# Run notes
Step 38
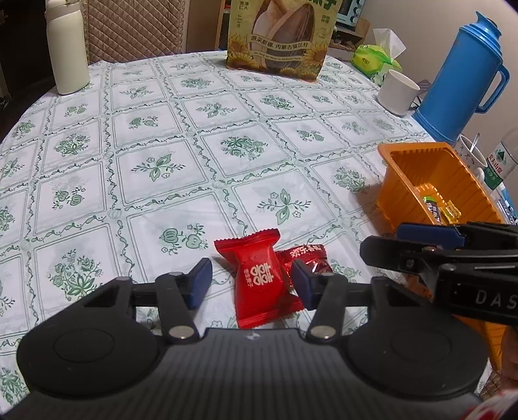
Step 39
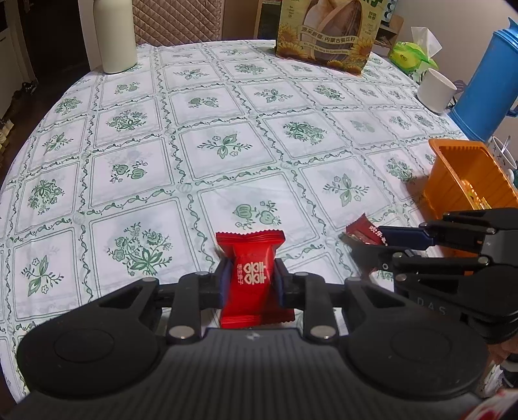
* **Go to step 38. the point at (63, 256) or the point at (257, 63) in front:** The point at (63, 256).
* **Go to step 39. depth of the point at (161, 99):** 283 mm.
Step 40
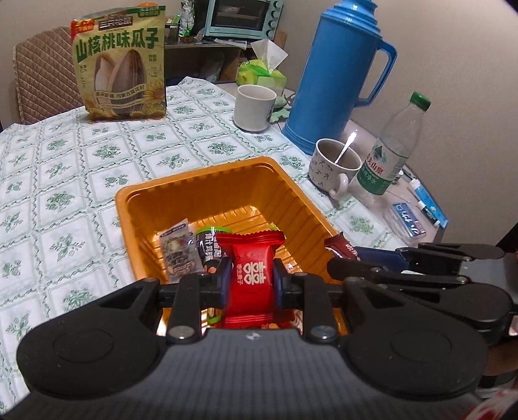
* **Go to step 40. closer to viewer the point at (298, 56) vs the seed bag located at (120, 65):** The seed bag located at (120, 65).
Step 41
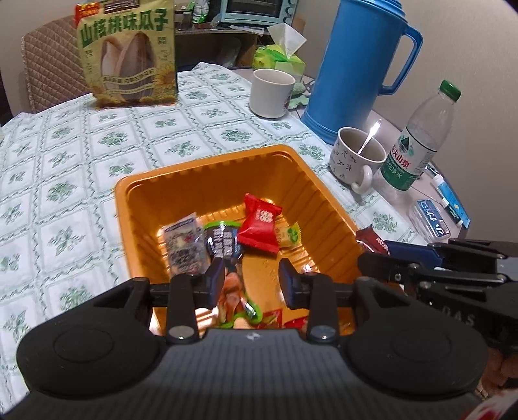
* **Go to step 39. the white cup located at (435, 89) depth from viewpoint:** 367 mm.
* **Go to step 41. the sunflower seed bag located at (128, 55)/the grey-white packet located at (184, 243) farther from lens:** The sunflower seed bag.
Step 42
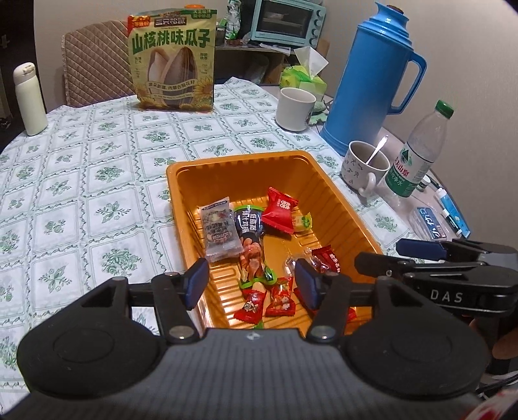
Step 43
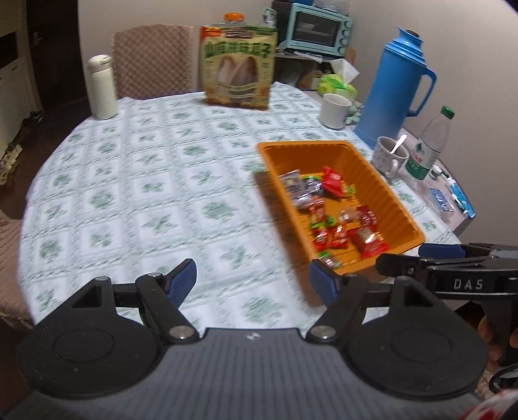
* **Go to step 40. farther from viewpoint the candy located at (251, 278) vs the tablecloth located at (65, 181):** The tablecloth.
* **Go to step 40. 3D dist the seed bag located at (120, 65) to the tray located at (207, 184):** 314 mm.
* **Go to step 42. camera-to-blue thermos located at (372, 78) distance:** 382 mm.
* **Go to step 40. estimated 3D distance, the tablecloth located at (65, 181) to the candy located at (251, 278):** 363 mm.
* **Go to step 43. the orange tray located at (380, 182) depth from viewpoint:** 399 mm.
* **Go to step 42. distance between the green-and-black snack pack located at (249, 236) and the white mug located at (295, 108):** 332 mm.
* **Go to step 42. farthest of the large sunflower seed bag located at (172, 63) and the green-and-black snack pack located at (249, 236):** The large sunflower seed bag.
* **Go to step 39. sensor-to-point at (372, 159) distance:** 266 mm.
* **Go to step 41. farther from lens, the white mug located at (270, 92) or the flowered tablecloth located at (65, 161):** The white mug.
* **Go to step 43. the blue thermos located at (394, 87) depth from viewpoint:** 485 mm.
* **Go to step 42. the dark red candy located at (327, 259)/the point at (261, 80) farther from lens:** The point at (261, 80).
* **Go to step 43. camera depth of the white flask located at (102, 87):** 501 mm.
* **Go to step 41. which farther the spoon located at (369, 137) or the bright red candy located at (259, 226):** The spoon.
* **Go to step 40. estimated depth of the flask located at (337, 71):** 373 mm.
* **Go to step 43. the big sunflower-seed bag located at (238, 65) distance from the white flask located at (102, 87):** 374 mm.
